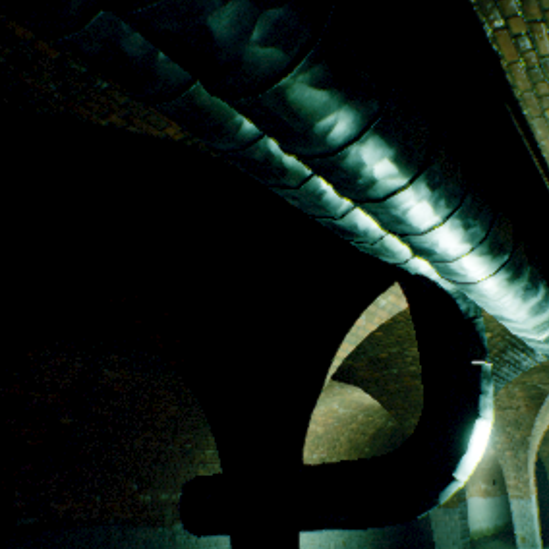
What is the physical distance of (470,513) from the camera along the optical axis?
24.1 meters

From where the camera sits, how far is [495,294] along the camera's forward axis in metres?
4.50

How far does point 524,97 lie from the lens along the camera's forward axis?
12.9 feet

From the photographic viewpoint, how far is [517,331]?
573 centimetres

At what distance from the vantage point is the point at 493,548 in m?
23.9

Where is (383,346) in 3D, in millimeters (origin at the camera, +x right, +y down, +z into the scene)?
(1668, 1119, 9078)

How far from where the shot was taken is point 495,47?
11.6ft

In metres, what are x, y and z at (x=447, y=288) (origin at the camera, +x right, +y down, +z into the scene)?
(1.46, 0.14, 5.09)

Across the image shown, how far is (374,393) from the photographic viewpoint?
31.9 feet

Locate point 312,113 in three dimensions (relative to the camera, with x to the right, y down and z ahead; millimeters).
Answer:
(155, -590, 2415)

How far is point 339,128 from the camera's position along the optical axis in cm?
252

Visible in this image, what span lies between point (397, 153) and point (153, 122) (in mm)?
1886
